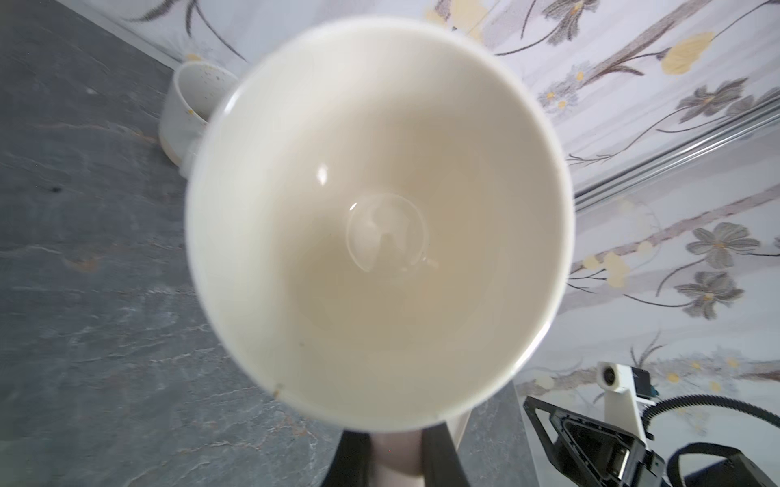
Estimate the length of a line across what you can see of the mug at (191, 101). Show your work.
Physical span ≈ 10.8 cm
Edge pixels: (165, 154), (211, 64)
Apparent span = √((211 − 165)² + (154 − 64)²) = 101 px
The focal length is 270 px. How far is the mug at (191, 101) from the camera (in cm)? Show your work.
Distance from the camera = focal length × physical span / apparent span = 270 × 10.8 / 101 = 28.9 cm
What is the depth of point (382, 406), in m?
0.062
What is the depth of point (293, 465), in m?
0.297
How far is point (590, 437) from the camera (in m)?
0.288
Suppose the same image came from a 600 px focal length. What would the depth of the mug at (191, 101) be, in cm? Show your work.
Distance from the camera = focal length × physical span / apparent span = 600 × 10.8 / 101 = 64.2 cm
